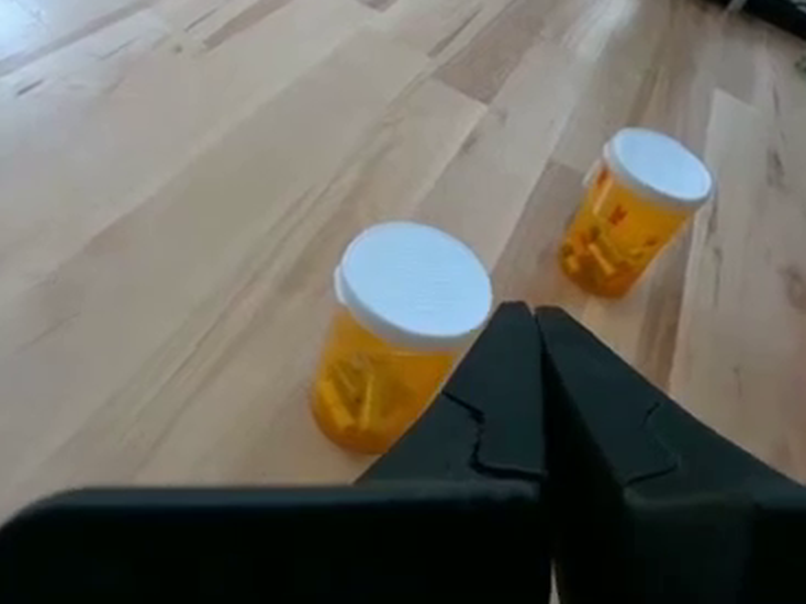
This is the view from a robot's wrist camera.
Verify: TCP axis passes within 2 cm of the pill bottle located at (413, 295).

no

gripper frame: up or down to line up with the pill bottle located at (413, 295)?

down

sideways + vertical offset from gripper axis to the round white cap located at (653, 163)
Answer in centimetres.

6.3 cm to the right; 2.3 cm down

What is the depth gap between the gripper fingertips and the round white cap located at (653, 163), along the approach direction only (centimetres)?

approximately 18.9 cm

